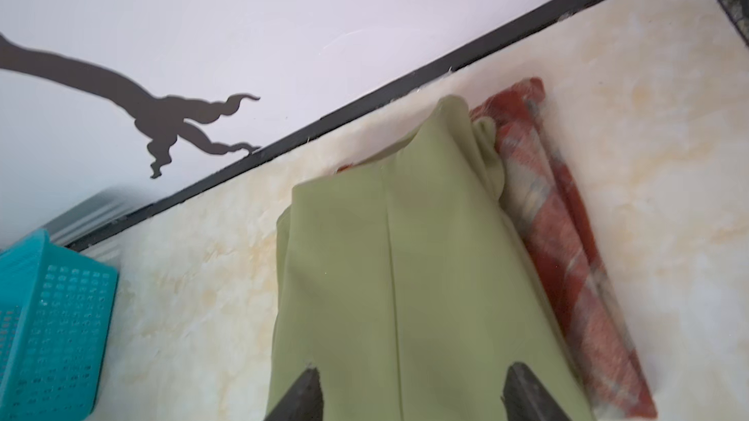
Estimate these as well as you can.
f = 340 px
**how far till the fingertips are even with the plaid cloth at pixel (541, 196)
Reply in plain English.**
Roughly 0.136 m ahead of the tips.

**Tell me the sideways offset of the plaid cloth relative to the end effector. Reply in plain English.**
It comes to 0.086 m to the right.

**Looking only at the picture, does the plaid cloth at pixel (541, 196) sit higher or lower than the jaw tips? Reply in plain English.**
In the picture, the plaid cloth at pixel (541, 196) appears higher than the jaw tips.

